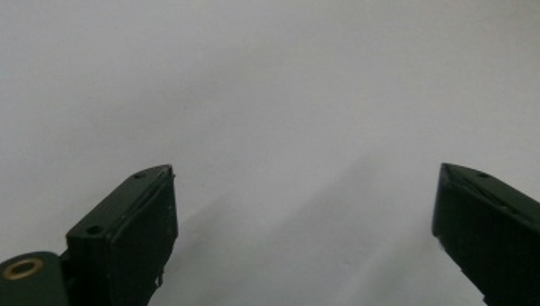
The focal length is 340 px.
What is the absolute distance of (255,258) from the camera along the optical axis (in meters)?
0.114

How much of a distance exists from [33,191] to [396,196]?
0.135 m

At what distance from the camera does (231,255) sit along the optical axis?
114mm

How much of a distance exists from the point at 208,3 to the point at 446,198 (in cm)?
14.6

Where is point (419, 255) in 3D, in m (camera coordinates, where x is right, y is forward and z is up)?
(0.053, 0.117, -0.036)

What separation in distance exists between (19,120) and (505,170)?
0.651ft

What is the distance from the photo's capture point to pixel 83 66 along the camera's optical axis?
0.496 ft

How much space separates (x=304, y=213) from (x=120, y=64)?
106 millimetres

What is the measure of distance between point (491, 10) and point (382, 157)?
0.390 feet

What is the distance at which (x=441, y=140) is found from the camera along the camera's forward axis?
0.141 m

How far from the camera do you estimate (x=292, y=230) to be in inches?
4.71

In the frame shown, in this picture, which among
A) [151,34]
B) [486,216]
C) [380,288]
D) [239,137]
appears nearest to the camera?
[486,216]

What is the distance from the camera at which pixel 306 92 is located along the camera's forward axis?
0.150 meters

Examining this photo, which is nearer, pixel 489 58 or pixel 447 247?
pixel 447 247

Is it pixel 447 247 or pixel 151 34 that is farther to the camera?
pixel 151 34

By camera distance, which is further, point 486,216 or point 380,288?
point 380,288

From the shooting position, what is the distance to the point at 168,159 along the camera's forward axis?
5.15 inches

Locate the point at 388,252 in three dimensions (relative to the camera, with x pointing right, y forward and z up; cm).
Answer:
(4.2, 11.7, -3.5)

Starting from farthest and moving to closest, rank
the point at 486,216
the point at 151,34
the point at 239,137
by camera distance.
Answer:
1. the point at 151,34
2. the point at 239,137
3. the point at 486,216

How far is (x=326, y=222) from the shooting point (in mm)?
122

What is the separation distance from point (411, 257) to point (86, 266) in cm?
10.2

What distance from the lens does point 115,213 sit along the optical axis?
0.228 ft

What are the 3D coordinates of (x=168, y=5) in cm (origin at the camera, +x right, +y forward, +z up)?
(-5.2, 17.3, 7.5)
